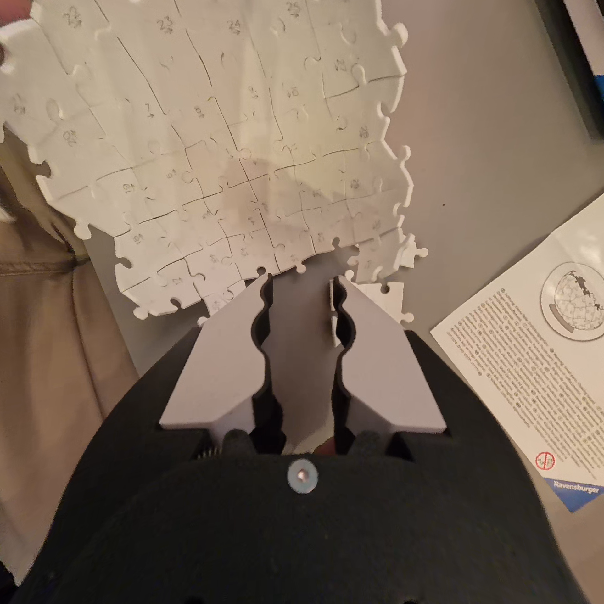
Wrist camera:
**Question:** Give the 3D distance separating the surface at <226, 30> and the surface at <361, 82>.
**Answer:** about 0.051 m

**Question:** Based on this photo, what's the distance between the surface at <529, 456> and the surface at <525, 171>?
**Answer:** about 0.185 m

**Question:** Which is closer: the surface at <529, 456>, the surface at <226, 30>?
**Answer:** the surface at <226, 30>

